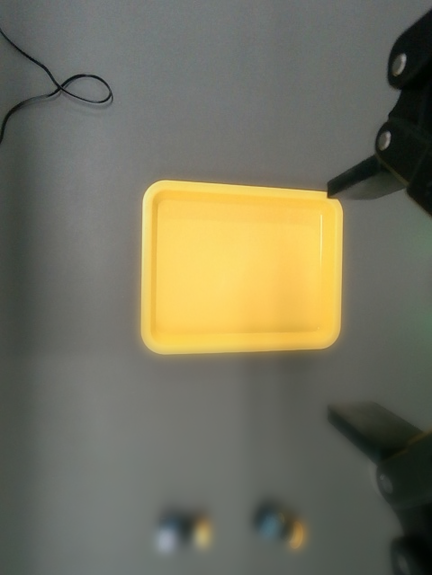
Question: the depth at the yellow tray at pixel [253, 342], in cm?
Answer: Around 56.2cm.

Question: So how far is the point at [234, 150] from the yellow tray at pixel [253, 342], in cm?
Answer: Around 31.6cm.

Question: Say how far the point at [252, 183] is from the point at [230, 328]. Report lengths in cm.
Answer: Around 24.3cm.

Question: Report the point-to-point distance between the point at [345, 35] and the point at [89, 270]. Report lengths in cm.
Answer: Around 59.7cm.

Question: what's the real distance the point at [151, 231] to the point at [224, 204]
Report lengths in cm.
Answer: Around 12.9cm.

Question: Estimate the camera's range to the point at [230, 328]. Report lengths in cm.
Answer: Around 57.8cm.

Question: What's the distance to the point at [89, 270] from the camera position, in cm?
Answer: Around 53.1cm.

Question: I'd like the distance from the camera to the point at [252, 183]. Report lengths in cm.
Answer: Around 57.9cm.

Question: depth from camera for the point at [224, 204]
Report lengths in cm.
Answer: Around 56.8cm.

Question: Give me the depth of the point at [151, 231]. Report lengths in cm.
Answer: Around 52.6cm.

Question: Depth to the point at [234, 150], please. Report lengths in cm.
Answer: Around 57.1cm.

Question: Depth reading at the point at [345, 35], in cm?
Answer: Around 60.6cm.

